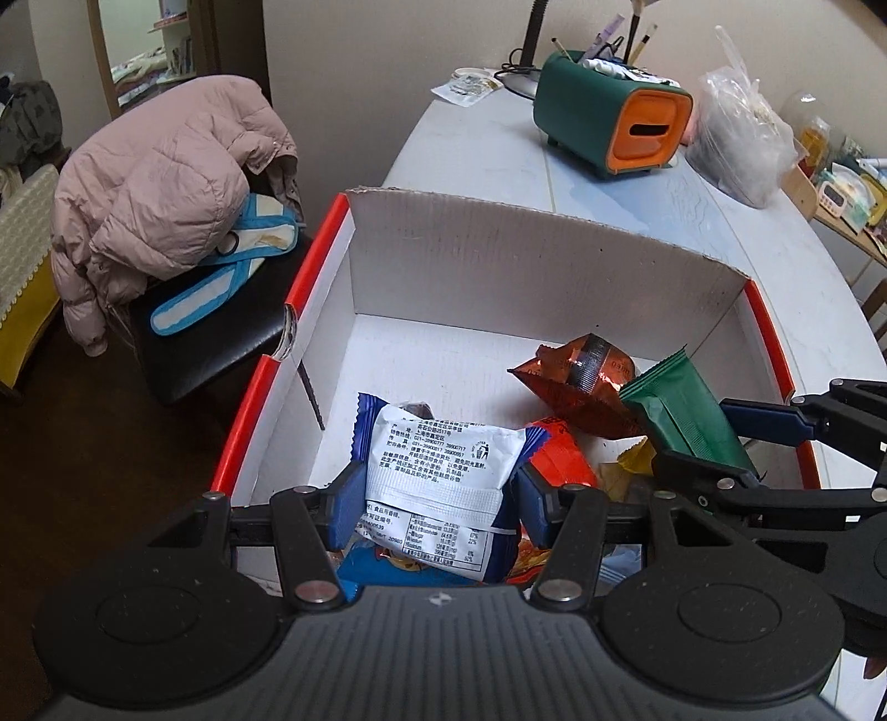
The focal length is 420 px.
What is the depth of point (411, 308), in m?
0.293
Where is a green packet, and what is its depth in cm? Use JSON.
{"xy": [685, 419], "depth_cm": 16.6}
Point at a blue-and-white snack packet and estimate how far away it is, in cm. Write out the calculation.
Pixel: (442, 504)
Endpoints: (424, 564), (452, 421)
Apparent size = √((452 - 424)² + (564 - 421)²) = 146 px
True size ≈ 5.4 cm
Depth = focal length · true size / apparent size = 420 · 5.4 / 146 = 15.5 cm
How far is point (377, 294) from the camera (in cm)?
28.6
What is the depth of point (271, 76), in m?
0.803
